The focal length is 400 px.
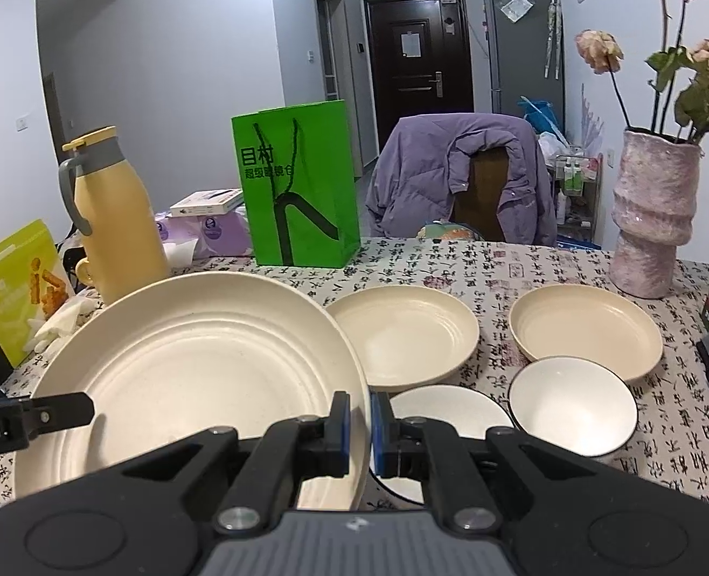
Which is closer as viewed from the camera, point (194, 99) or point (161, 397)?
point (161, 397)

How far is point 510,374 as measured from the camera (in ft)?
1.336

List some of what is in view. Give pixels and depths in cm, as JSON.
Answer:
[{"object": "big plate", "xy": [196, 376], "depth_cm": 19.3}, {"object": "smaller plate", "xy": [404, 335], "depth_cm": 49.4}]

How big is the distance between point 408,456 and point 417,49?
502.9 centimetres

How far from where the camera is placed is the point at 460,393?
31.8cm

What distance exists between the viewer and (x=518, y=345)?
42.4cm

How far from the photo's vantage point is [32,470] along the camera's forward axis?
5.82 inches

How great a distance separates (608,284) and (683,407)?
27.2cm

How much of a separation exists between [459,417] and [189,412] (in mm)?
219

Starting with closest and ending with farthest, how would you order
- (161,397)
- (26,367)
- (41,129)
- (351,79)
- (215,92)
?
(161,397)
(26,367)
(41,129)
(215,92)
(351,79)

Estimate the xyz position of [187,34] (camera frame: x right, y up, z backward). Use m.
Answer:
(-1.340, 2.051, -2.551)

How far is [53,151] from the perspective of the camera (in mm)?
2171

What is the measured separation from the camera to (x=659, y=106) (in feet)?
3.178

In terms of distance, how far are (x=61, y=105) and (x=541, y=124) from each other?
4614mm

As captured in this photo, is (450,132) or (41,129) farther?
(41,129)

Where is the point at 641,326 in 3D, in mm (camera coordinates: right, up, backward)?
(363, -45, -411)

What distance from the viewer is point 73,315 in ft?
1.923

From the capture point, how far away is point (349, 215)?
69.4 cm
